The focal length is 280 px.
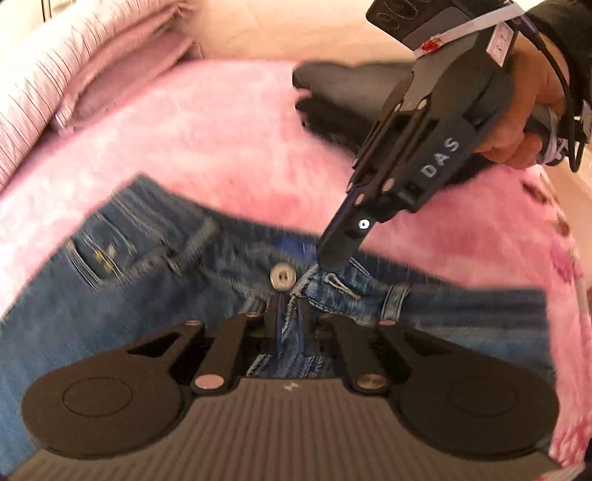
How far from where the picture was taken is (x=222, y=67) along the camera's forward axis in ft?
1.679

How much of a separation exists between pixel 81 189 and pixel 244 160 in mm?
207

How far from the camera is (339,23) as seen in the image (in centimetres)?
43.6

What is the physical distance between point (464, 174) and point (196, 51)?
2.249 ft

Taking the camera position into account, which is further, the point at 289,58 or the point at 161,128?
the point at 289,58

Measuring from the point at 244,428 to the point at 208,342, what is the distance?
0.041 meters

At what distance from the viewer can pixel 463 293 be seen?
0.525ft

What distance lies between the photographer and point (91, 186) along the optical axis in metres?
0.257

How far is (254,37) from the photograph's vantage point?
501 millimetres

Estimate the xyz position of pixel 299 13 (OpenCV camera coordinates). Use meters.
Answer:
(0.011, -0.499, 0.439)

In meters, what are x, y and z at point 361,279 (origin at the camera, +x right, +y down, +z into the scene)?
(0.045, 0.023, 0.181)

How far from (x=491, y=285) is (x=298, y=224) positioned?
0.530ft

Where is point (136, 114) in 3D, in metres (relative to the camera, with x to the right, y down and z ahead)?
(-0.275, -0.227, 0.383)

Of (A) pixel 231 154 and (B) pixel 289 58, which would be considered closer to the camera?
(A) pixel 231 154

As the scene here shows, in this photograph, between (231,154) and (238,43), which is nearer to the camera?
(231,154)

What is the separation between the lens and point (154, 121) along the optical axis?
35.2 centimetres

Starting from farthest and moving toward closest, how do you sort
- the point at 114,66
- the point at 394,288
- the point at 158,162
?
the point at 114,66, the point at 158,162, the point at 394,288

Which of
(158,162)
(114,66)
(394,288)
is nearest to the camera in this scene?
(394,288)

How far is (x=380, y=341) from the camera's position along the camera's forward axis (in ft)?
0.277

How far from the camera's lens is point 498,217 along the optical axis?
8.71 inches

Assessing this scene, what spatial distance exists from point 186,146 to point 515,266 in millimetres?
365

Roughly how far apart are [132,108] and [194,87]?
12.7cm

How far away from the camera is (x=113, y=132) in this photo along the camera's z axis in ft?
1.139
